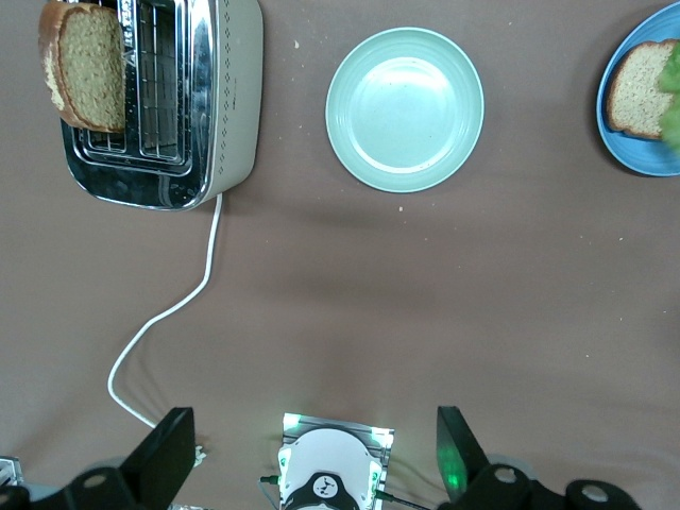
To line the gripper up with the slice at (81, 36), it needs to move twenty-one centimetres left.
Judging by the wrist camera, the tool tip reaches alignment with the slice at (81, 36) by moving up.
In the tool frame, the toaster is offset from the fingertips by fourteen centimetres left, fifteen centimetres up and twenty-five centimetres forward.
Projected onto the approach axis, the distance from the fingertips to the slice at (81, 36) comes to twenty centimetres.
